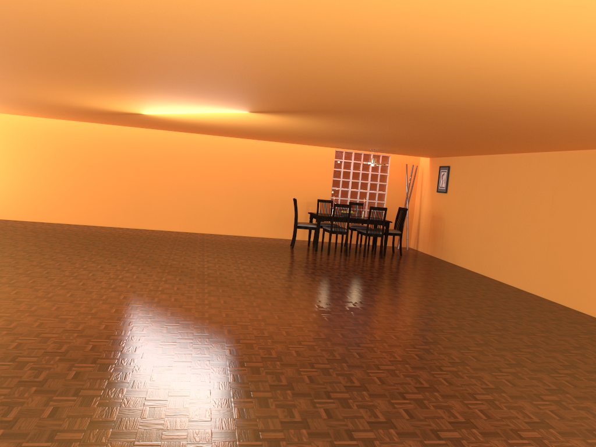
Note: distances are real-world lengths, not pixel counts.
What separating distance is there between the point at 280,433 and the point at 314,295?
9.15 ft

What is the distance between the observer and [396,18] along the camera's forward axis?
1806 millimetres

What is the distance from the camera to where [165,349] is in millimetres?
3205

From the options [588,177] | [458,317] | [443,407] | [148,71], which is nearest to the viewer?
[443,407]

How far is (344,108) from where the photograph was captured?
4.11 meters

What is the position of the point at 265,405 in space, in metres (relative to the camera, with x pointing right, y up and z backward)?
(-0.16, -0.90, -2.55)

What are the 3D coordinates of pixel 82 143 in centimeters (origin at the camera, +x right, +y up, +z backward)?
(-364, 135, -871)

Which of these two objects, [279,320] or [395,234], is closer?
[279,320]

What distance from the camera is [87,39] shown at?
8.33 ft

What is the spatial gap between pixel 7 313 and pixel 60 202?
5.57m

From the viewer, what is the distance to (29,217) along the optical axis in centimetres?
868

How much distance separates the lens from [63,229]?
26.5ft

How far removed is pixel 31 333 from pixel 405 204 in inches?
290

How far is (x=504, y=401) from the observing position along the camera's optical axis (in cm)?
288

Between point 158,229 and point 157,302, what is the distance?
5004 mm

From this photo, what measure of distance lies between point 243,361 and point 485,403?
1400mm

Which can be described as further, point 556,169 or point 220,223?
point 220,223

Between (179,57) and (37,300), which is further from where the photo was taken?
(37,300)

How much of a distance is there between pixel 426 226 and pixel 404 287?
3.61m

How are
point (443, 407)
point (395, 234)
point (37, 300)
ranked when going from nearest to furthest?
point (443, 407) → point (37, 300) → point (395, 234)

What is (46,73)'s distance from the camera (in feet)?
12.1

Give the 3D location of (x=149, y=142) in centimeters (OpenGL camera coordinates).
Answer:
(-256, 140, -891)

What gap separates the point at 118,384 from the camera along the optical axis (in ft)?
8.66
